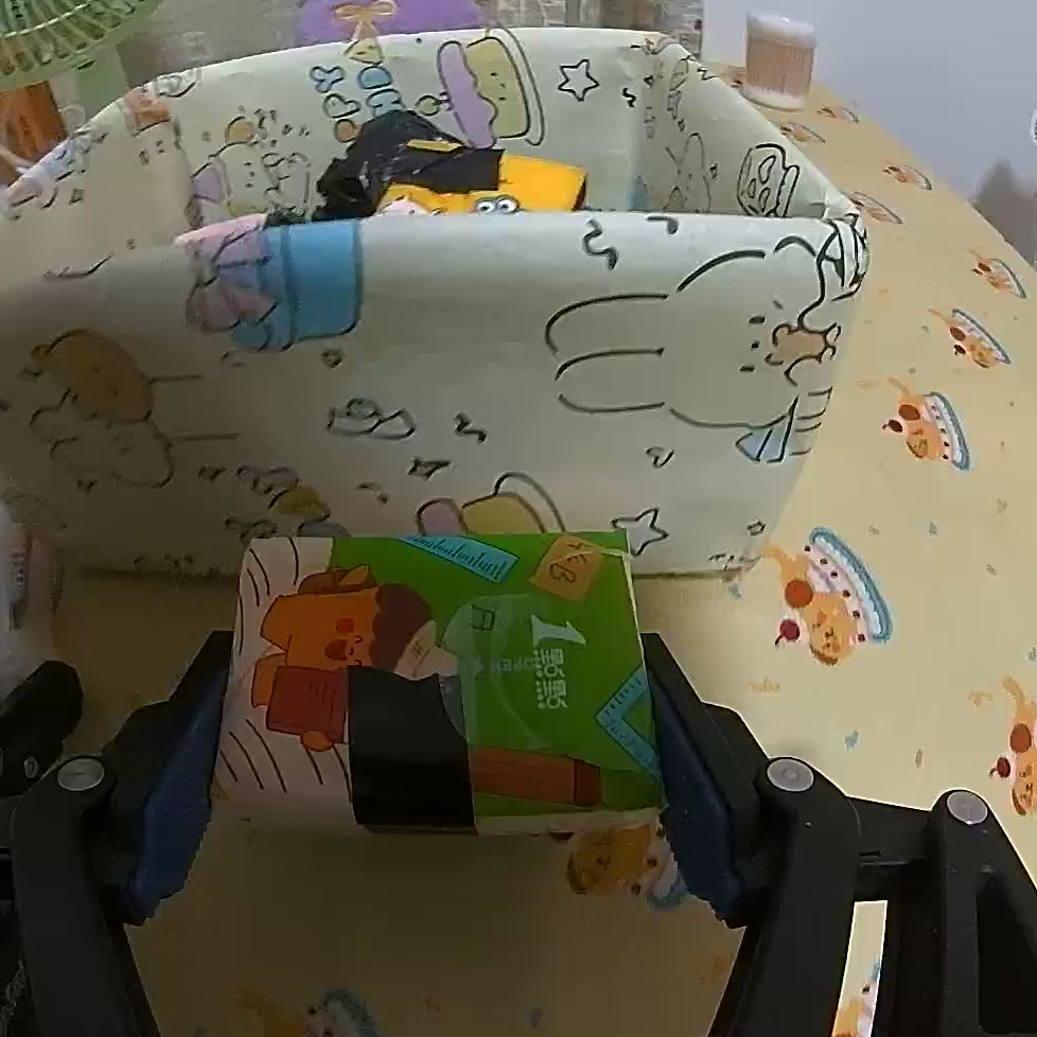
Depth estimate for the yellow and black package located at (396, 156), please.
18.3 cm.
